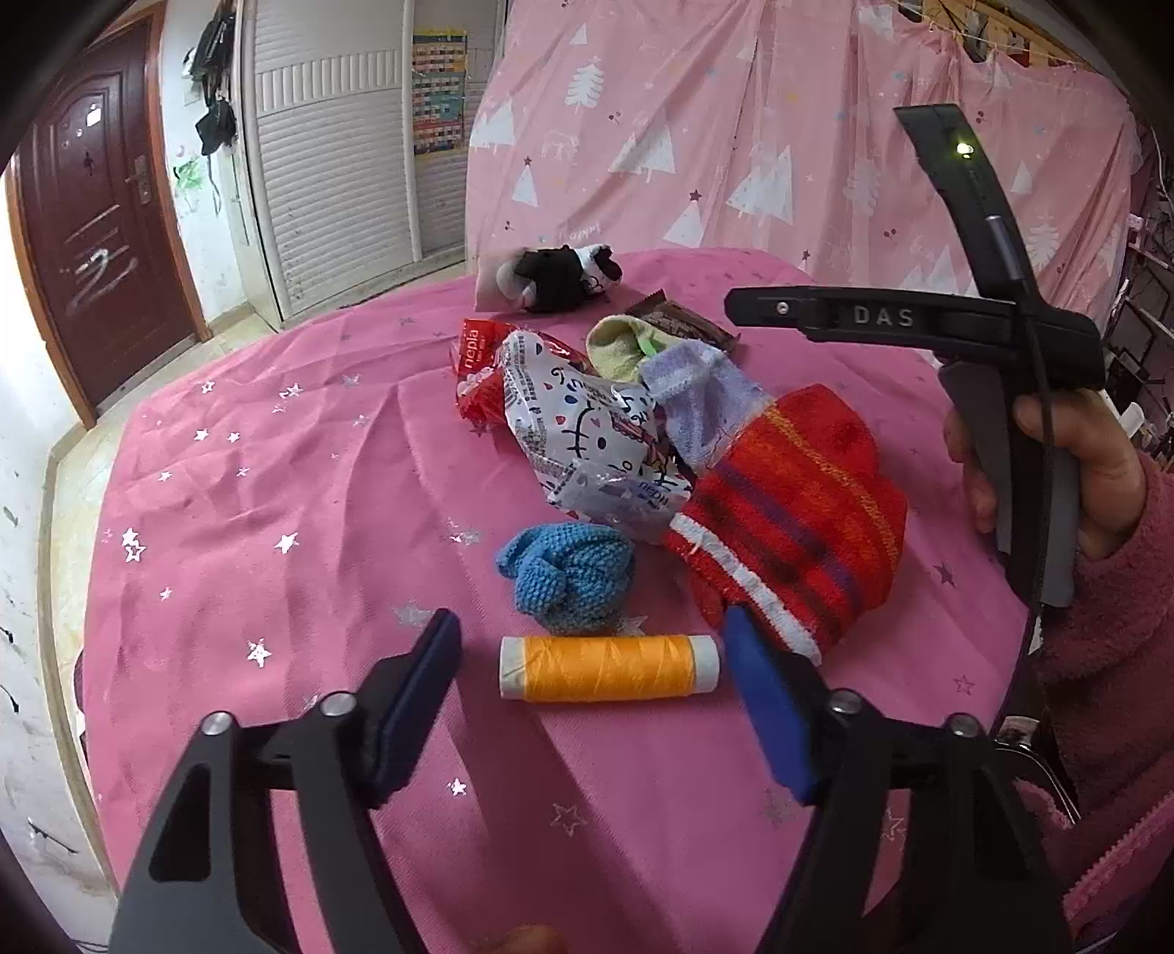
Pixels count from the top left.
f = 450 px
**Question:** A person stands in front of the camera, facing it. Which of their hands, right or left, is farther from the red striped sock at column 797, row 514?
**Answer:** right

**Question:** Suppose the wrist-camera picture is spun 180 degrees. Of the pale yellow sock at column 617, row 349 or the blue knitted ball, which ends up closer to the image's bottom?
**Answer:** the pale yellow sock

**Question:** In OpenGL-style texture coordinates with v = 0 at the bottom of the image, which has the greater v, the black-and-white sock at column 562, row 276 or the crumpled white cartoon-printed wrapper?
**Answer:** the black-and-white sock

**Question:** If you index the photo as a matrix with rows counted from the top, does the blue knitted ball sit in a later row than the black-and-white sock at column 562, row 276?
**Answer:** yes

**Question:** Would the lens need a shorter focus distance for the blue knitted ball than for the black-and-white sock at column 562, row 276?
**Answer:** yes

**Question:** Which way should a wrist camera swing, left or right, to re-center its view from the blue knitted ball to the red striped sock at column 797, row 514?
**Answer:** right

